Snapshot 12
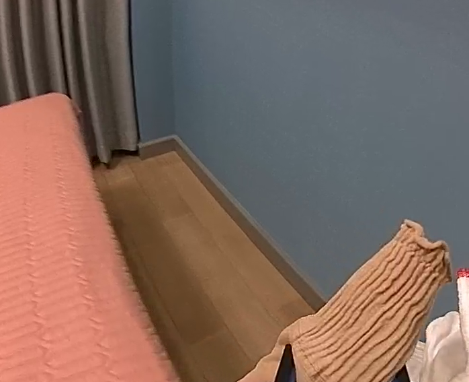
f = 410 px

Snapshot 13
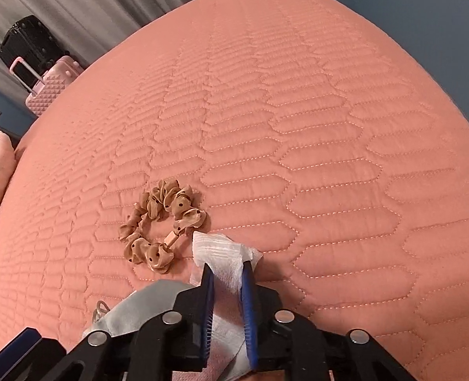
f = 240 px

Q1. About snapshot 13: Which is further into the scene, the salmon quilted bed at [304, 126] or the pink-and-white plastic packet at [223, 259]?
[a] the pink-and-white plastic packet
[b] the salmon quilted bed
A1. b

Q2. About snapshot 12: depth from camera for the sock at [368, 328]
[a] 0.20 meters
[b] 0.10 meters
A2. b

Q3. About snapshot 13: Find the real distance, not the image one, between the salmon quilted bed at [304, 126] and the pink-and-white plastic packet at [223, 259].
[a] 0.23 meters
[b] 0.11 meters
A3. b

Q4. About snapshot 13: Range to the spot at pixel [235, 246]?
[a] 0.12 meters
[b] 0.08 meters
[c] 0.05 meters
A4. a

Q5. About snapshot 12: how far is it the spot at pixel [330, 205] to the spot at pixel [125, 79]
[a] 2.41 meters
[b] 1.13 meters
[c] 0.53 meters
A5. b

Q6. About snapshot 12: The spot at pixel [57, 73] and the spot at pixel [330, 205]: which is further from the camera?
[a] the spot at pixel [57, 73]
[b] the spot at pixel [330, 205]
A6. a

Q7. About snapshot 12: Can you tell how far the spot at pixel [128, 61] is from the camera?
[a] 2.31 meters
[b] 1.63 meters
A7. b

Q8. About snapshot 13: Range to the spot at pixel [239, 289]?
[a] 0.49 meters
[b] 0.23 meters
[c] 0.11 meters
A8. c

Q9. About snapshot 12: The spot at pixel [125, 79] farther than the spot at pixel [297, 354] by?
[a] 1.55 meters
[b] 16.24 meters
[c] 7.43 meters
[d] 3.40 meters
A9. a

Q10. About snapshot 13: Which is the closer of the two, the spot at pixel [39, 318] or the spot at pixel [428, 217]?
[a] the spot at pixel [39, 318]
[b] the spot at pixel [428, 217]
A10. b

